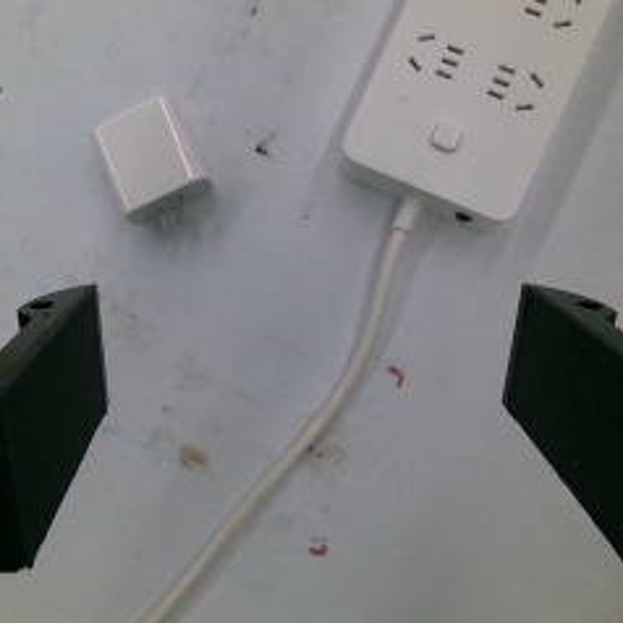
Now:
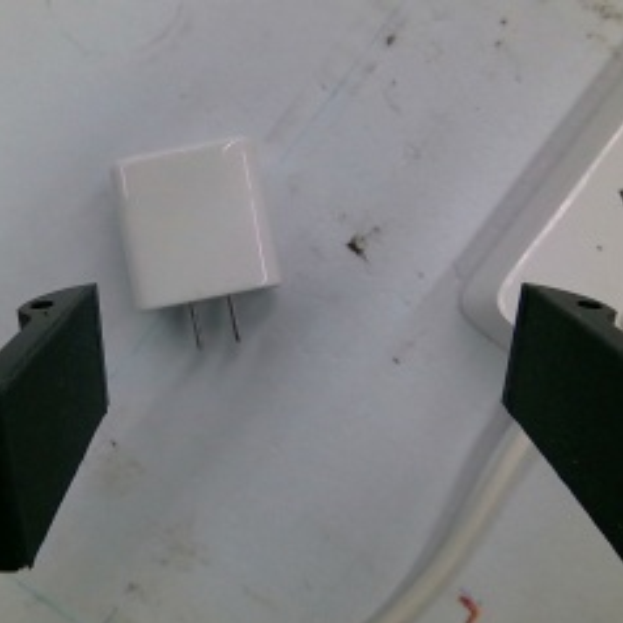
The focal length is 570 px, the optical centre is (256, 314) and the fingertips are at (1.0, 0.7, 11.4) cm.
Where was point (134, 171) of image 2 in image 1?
[105, 132]
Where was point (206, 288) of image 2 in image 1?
[160, 193]
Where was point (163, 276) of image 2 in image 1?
[134, 193]
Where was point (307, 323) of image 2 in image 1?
[241, 207]
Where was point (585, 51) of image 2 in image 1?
out of view
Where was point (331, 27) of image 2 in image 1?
[213, 14]
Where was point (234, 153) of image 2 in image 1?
[158, 102]
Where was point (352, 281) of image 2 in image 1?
[264, 173]
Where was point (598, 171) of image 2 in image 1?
[390, 50]
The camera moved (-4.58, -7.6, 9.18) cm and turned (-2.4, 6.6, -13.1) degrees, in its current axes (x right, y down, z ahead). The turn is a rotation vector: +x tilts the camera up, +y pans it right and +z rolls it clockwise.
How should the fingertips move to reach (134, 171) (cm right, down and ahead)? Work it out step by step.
In image 1: (105, 132)
Lens distortion: small
Corrected for the turn = (105, 132) rotated by (2.4, -6.6, 13.1) degrees = (81, 60)
Parallax in y = 60 - 171 = -111 px
Pixels from centre = 60 - 314 = -254 px
Depth = (focal length * move down - pixels from centre * move ahead) / parallax = (570 * (-7.6) - (-254) * 9.18) / (-111) = (-4332 - (-2331.72)) / (-111) = -2000.28 / (-111) = 18.0 cm
Right of the camera = (x - centre x) * depth / focal length = (134 - 256) * 18.0 / 570 = -3.9 cm
Down from the camera = (y - centre y) * depth / focal length = (171 - 314) * 18.0 / 570 = -4.5 cm
Offset = (right, down, depth) - fingertips = (-3.9, -4.5, 18.0) - (1.0, 0.7, 11.4) = (-4.9, -5.2, 6.6) cm
Between the fingers? no
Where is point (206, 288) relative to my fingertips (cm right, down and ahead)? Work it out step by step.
In image 1: (160, 193)
Lens distortion: small
Corrected for the turn = (160, 193) rotated by (2.4, -6.6, 13.1) degrees = (124, 138)
Parallax in y = 138 - 288 = -150 px
Pixels from centre = 138 - 314 = -176 px
Depth = (focal length * move down - pixels from centre * move ahead) / parallax = (570 * (-7.6) - (-176) * 9.18) / (-150) = (-4332 - (-1615.68)) / (-150) = -2716.32 / (-150) = 18.1 cm
Right of the camera = (x - centre x) * depth / focal length = (206 - 256) * 18.1 / 570 = -1.6 cm
Down from the camera = (y - centre y) * depth / focal length = (288 - 314) * 18.1 / 570 = -0.8 cm
Offset = (right, down, depth) - fingertips = (-1.6, -0.8, 18.1) - (1.0, 0.7, 11.4) = (-2.6, -1.5, 6.7) cm
Between the fingers? no
